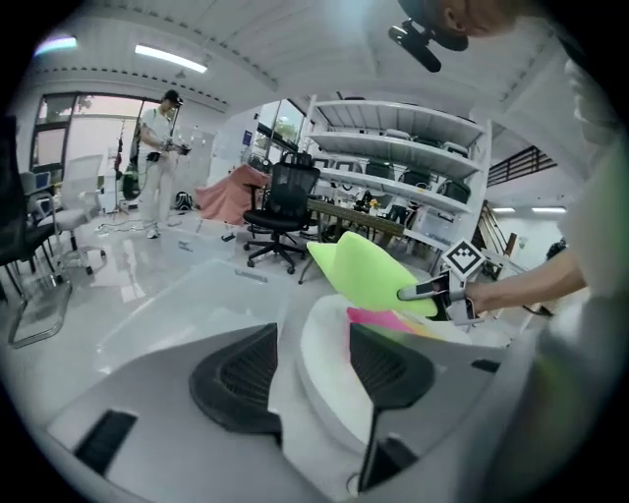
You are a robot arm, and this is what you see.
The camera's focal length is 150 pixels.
Query: which of the surface at (251,138) and the green pillow at (370,273) does the camera see from farther away
Result: the surface at (251,138)
Query: Could you estimate how far the surface at (321,129) is from the camera?
Result: 5.15 metres
Query: how far away is the surface at (220,267) from the camera in this shot
Result: 0.67 metres
Query: Give the depth of the surface at (223,163) relative to the camera.
Result: 3.31 metres
